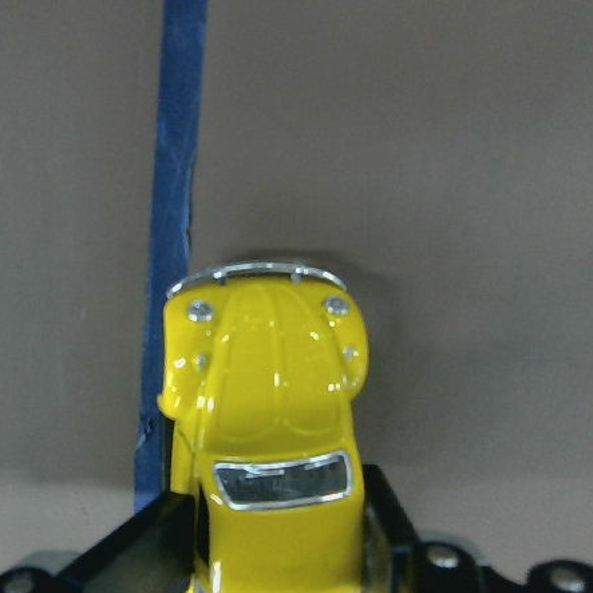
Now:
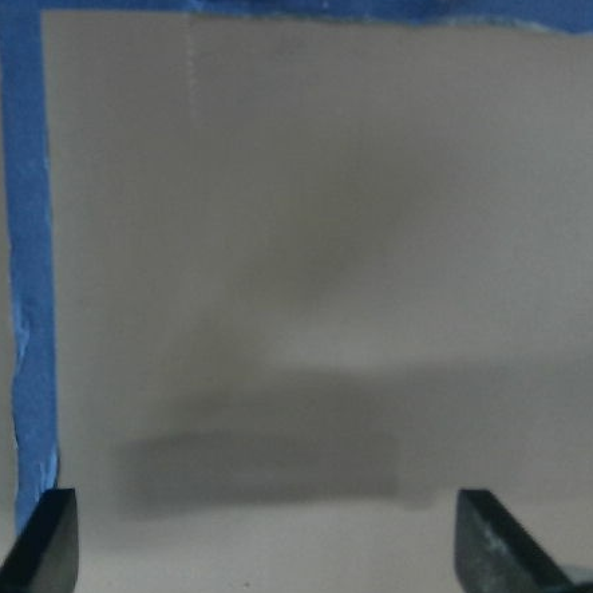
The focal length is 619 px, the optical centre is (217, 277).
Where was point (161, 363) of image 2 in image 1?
out of view
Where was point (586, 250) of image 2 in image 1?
out of view
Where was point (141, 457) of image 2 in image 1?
out of view
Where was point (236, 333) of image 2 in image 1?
out of view
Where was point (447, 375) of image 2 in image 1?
out of view
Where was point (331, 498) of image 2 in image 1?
out of view
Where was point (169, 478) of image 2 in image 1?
out of view
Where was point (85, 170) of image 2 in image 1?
out of view
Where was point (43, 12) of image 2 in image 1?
out of view
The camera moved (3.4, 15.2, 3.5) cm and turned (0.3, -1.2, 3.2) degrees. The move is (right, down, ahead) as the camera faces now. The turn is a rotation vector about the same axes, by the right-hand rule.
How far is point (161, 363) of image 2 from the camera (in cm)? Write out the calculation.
Same point in image 1: out of view, so can't triangulate
Estimated depth ≈ 15.3 cm
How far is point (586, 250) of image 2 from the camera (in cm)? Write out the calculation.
Same point in image 1: out of view, so can't triangulate
Estimated depth ≈ 15.5 cm
